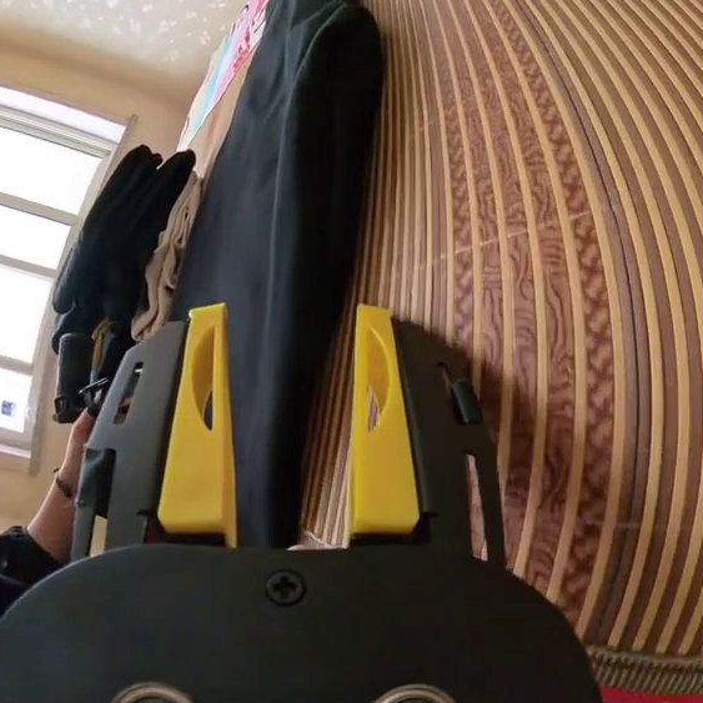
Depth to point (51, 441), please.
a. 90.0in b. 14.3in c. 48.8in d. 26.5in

c

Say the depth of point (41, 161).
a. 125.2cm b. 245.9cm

a

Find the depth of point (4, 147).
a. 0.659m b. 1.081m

b

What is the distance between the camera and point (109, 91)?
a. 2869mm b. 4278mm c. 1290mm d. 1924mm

c

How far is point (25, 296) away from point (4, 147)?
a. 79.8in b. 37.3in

b

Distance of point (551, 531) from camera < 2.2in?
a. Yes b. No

b

